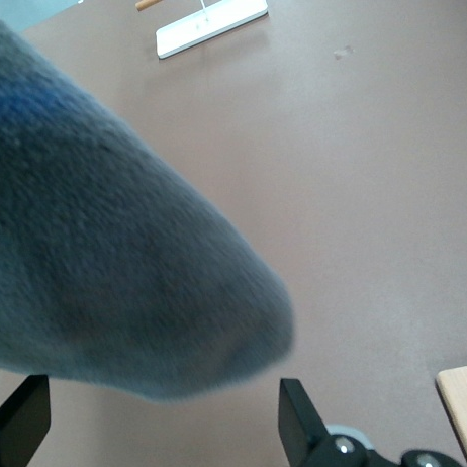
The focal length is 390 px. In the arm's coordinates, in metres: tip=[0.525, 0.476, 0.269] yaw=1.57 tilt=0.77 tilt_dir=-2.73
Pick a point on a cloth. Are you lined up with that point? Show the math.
Cloth: at (50, 231)
Where the gripper would land, going straight down: (167, 386)
Offset right in the picture ~ -0.001 m
Offset up in the picture ~ 0.027 m
Picture right, in the arm's axes = (cos(yaw), sin(yaw)) = (cos(1.57), sin(1.57)) = (0.001, 1.000)
Picture up, in the arm's axes = (-sin(yaw), cos(yaw)) = (-1.000, 0.001)
Move = offset right * picture right + offset up * picture up = -0.001 * (0.001, 1.000) + 0.027 * (-1.000, 0.001) = (-0.027, -0.001) m
New position = tip + move = (0.525, 0.476) + (-0.027, -0.001) = (0.498, 0.475) m
Length of the move = sqrt((-0.027)**2 + (-0.001)**2) = 0.027 m
Lined up (within 0.02 m)? 0.027 >= 0.02, so no
